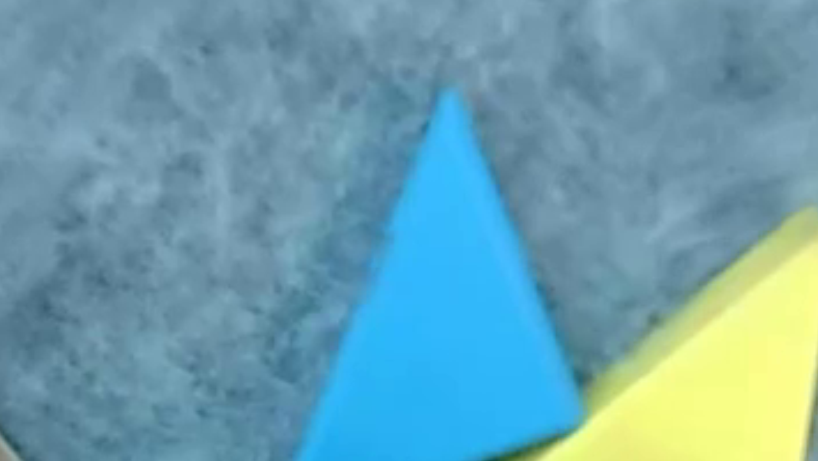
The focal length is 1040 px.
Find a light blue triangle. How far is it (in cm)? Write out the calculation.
Location: (434, 330)
Edges: (358, 308), (578, 396)
Span in the image = √((578 - 358)² + (396 - 308)²) = 237 px
Physical span ≈ 2.3 cm
Depth = focal length · physical span / span in the image = 1040 · 2.3 / 237 = 10.1 cm
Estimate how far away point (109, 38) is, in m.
0.10
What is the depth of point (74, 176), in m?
0.10
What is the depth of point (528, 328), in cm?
9.7
